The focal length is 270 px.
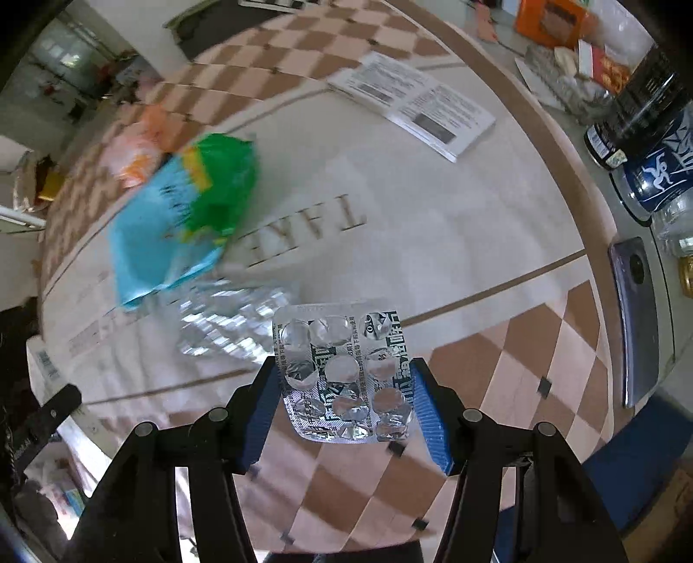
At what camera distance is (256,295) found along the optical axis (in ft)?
0.62

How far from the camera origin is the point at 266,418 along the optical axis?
8.9 centimetres

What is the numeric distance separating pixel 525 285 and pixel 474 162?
4.05 inches

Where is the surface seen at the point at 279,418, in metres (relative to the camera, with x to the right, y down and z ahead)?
(-0.049, 0.092, 0.179)

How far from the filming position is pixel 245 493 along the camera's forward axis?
0.18m

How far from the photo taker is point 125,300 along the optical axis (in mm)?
182

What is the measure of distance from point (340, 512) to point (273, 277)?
196 millimetres

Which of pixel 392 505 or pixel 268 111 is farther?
pixel 268 111

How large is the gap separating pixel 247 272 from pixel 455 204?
163 mm

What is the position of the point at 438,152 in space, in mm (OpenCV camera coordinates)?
(73, -112, 180)

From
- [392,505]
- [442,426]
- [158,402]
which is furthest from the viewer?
[158,402]

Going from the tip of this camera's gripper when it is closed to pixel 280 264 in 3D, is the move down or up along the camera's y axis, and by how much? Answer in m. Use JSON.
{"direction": "up", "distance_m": 0.058}

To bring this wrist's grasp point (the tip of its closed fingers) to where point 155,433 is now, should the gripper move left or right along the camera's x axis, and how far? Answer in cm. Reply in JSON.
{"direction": "left", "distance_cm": 6.1}

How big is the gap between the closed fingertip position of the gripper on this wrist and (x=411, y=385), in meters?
0.03

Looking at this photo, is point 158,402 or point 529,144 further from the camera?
point 158,402

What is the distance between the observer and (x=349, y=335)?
11.9 cm

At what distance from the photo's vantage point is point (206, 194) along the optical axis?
0.545ft

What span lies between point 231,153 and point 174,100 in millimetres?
247

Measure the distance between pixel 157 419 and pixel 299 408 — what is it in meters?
0.20

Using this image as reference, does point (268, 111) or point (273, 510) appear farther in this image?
point (268, 111)

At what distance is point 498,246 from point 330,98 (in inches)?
7.73

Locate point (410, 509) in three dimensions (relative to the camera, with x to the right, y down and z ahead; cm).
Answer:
(5.2, 16.9, 15.6)

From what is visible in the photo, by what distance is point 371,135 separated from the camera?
0.19 meters

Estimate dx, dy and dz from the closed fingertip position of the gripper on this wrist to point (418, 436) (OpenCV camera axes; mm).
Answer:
(50, 63, 34)

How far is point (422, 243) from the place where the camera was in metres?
0.18

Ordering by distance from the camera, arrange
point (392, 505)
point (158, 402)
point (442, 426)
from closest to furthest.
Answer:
point (442, 426) → point (392, 505) → point (158, 402)

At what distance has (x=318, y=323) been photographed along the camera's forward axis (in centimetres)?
12.1
